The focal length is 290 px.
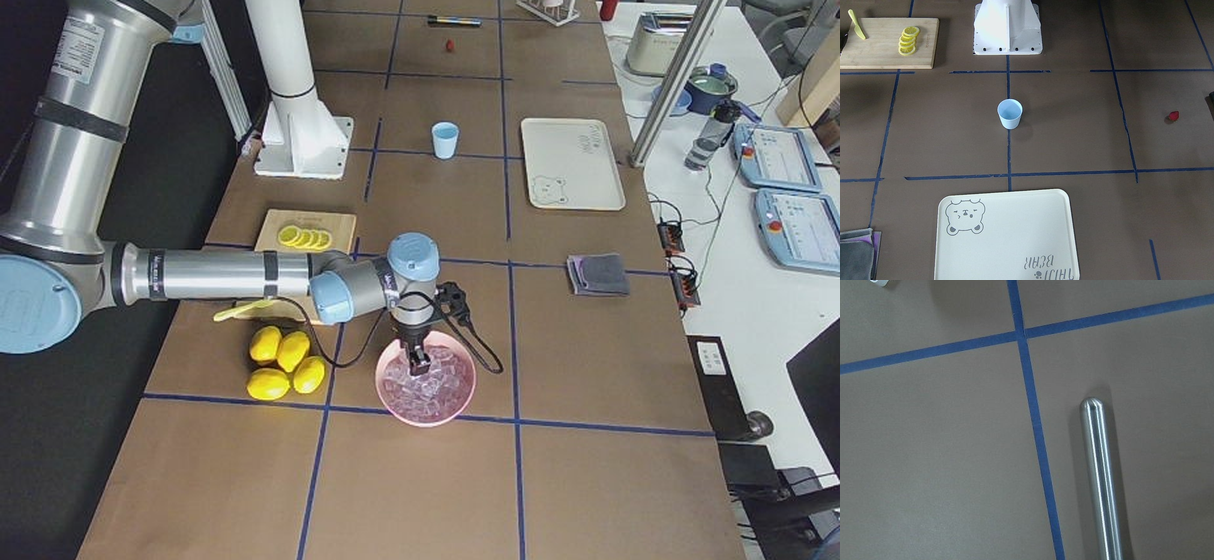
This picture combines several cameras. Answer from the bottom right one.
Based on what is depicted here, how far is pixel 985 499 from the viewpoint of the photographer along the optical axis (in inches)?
12.50

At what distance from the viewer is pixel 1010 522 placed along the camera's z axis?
0.32 meters

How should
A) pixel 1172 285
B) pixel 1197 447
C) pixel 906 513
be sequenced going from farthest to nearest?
1. pixel 906 513
2. pixel 1197 447
3. pixel 1172 285

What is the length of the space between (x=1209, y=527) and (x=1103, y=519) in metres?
0.12

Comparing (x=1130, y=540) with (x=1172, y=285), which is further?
(x=1130, y=540)

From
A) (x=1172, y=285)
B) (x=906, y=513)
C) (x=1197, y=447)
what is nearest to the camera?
(x=1172, y=285)

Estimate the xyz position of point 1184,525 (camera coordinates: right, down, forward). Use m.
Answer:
(0.166, 0.112, 0.306)

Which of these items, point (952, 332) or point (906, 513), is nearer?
point (952, 332)

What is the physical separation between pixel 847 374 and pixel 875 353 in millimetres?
39

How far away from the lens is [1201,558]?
0.31 metres

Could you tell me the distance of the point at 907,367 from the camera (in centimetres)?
30.2

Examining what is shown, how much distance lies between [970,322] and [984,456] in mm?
137

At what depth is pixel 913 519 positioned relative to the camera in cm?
32.6

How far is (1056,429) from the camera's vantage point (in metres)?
0.30

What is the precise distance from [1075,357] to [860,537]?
1.020 feet

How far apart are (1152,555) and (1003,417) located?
0.22 meters

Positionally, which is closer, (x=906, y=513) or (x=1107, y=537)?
(x=1107, y=537)

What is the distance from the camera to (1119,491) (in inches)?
12.04

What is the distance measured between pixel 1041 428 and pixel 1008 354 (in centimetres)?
8.3

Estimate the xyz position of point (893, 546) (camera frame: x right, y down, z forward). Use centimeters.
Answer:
(-15.2, 14.4, 33.3)

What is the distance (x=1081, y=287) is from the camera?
28.0 centimetres

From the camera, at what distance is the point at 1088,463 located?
29.3cm

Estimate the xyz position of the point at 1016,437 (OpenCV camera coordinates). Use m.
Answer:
(-0.011, 0.018, 0.305)
